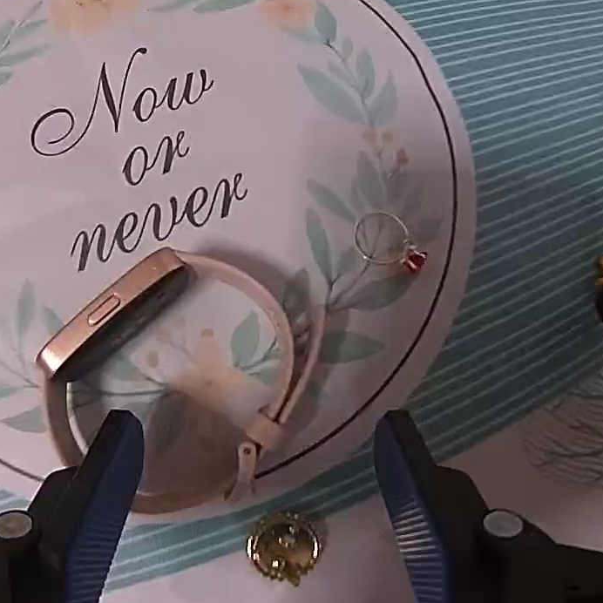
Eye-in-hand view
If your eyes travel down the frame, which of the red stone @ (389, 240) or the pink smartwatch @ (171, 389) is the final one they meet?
The pink smartwatch.
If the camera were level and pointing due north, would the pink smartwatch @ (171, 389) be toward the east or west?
West.
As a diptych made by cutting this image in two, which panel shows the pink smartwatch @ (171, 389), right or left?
Left.
